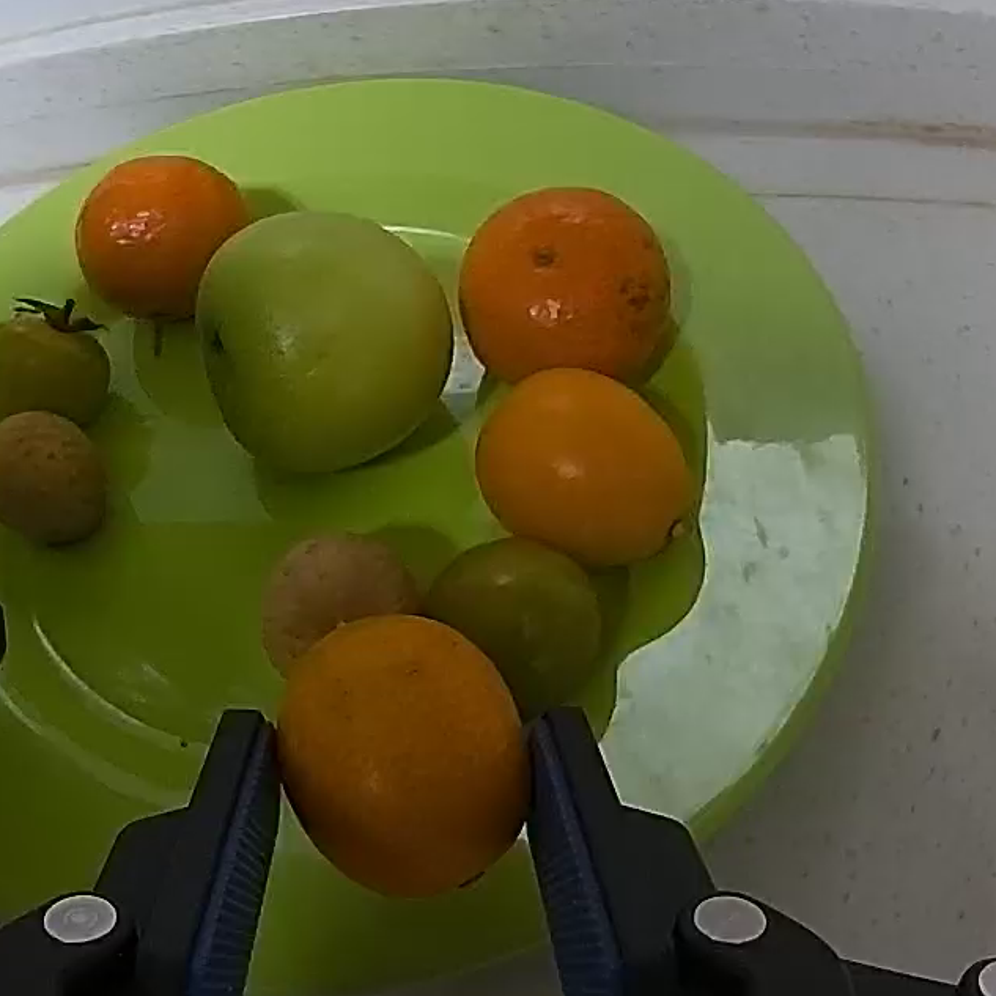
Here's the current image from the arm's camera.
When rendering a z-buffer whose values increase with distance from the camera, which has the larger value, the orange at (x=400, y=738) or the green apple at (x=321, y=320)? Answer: the green apple
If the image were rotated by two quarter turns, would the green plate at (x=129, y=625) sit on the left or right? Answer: right
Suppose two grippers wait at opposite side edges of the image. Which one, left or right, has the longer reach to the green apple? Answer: right
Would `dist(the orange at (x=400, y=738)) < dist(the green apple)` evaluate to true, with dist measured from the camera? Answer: yes
